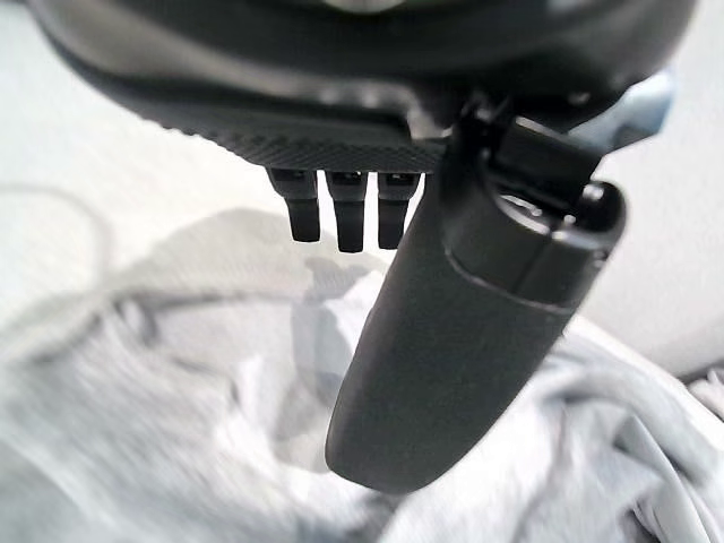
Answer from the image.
Prompt: Tell me: the spot at pixel (423, 427) or the spot at pixel (576, 272), which is nearer the camera? Return JSON.
Response: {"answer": "spot at pixel (576, 272)"}

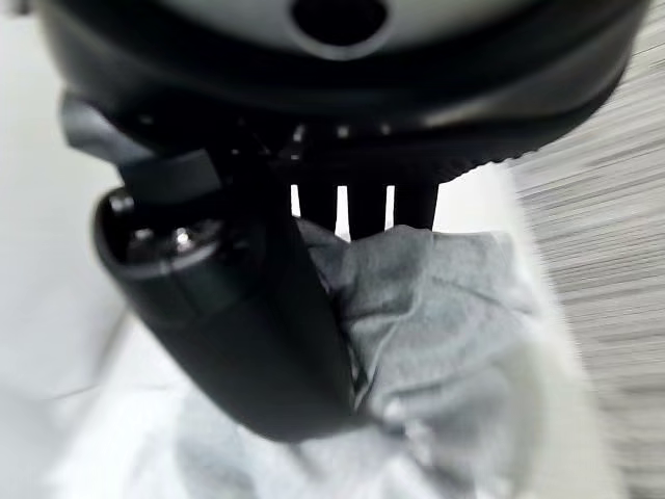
Prompt: Tell me: the spot at pixel (428, 291) or the spot at pixel (245, 344), which is nearer the camera? Return JSON.
Response: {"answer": "spot at pixel (245, 344)"}

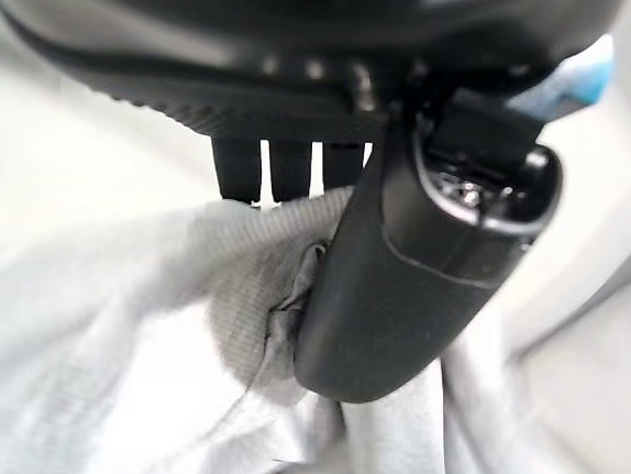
Prompt: Tell me: the spot at pixel (350, 384) or the spot at pixel (266, 108), which is nearer the camera? Return JSON.
Response: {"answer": "spot at pixel (266, 108)"}

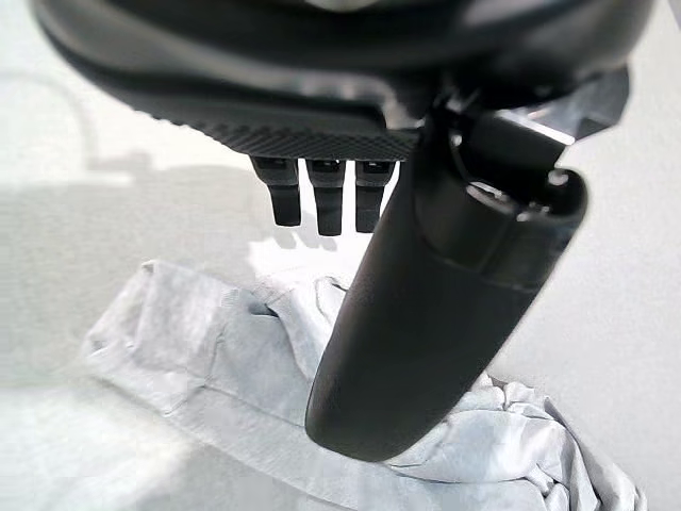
Prompt: Tell me: the spot at pixel (258, 261) or the spot at pixel (215, 343), which is nearer the camera? Return JSON.
Response: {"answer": "spot at pixel (215, 343)"}

